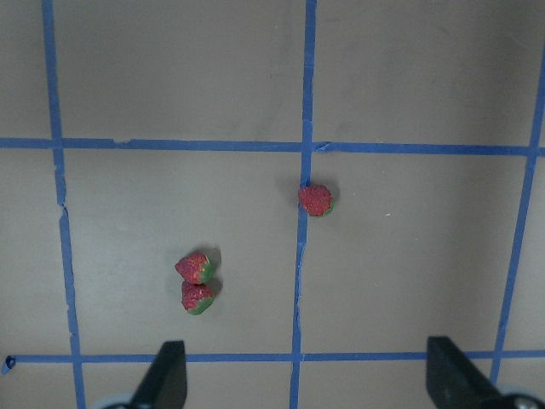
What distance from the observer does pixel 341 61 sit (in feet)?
1.253

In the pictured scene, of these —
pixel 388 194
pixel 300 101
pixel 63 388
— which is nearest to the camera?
pixel 300 101

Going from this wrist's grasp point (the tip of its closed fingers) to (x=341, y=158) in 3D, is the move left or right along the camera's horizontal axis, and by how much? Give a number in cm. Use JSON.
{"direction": "right", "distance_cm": 5.7}

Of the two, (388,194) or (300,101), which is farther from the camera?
(388,194)

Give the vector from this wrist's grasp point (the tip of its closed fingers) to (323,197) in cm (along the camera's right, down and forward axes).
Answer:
(3.6, -6.6, 22.2)

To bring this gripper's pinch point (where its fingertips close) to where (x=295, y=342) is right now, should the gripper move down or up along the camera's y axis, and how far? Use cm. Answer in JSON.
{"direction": "down", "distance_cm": 9.6}

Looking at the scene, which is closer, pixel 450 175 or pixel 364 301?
pixel 450 175

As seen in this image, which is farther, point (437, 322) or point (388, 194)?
point (437, 322)

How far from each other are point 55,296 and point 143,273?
0.096 meters

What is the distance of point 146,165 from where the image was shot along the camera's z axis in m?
0.395

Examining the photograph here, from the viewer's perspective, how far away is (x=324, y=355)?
17.76 inches

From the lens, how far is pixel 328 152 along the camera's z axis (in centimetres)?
40.1

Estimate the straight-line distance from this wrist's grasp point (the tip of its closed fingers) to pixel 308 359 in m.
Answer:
0.315

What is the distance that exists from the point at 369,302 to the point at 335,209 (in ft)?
0.377

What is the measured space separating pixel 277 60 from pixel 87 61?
0.179 meters

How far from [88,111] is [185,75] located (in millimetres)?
99

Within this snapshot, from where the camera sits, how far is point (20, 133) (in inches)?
15.03

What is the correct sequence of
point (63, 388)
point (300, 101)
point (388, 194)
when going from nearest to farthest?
1. point (300, 101)
2. point (388, 194)
3. point (63, 388)

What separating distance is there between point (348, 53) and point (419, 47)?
0.227ft

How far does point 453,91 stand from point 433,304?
9.07 inches

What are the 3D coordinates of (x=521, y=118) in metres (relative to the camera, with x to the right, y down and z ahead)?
(0.253, -0.090, 0.401)

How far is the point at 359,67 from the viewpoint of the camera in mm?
384

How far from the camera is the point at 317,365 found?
17.88 inches

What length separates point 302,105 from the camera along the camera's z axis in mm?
389

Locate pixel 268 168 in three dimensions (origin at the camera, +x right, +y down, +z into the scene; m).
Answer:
(-0.005, -0.038, 0.402)

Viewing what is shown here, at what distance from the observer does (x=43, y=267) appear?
0.411m

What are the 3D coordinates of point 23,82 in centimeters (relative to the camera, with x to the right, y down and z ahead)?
(-23.7, -11.7, 37.2)
